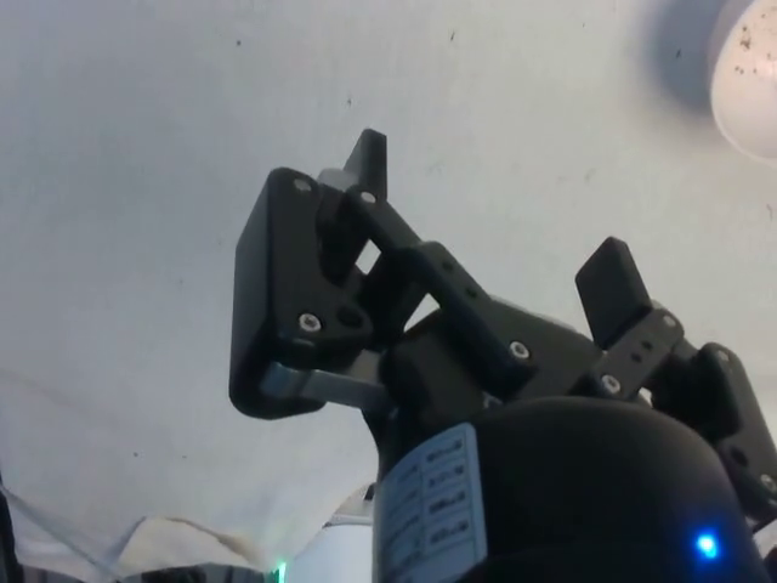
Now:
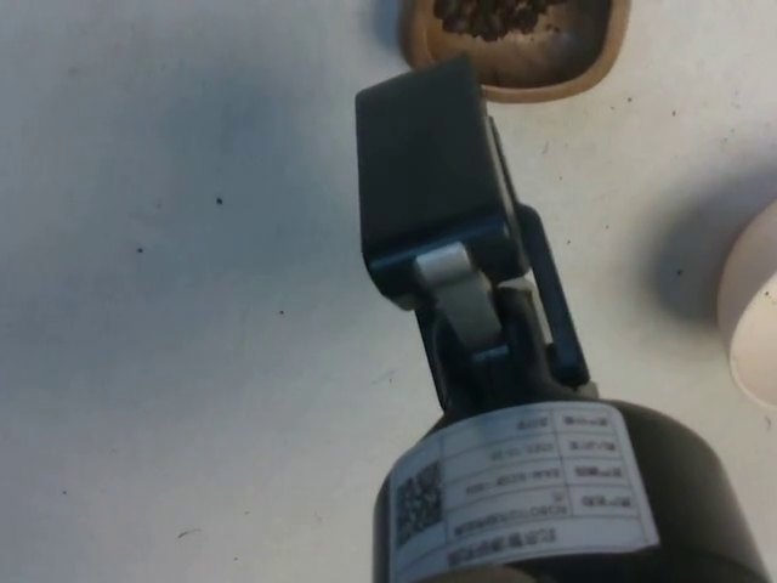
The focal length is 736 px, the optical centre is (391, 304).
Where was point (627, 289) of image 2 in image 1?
[636, 71]
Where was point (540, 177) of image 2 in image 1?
out of view
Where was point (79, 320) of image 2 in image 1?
[192, 108]
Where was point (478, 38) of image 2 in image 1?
out of view
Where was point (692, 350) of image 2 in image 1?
[696, 133]
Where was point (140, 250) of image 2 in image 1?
[238, 40]
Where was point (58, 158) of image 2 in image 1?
out of view
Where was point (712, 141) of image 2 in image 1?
out of view
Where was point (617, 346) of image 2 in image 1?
[630, 130]
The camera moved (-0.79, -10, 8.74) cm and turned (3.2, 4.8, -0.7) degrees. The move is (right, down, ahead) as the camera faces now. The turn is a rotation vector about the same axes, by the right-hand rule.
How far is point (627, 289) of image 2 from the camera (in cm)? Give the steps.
Match in image 1: (636, 71)
Lens distortion: small
With the camera's turn undone = (636, 71) rotated by (-3.2, -4.8, 0.7) degrees = (568, 123)
Shift in y = 123 − 289 = -166 px
Pixels from centre = 123 − 304 = -181 px
Depth = (focal length × move down − pixels from centre × move ahead) / shift = (736 × (-10) − (-181) × 8.74) / (-166) = (-7360 − (-1581.94)) / (-166) = -5778.06 / (-166) = 34.8 cm
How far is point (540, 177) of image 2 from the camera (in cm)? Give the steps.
Match in image 1: out of view, so can't triangulate
Depth ≈ 31.0 cm
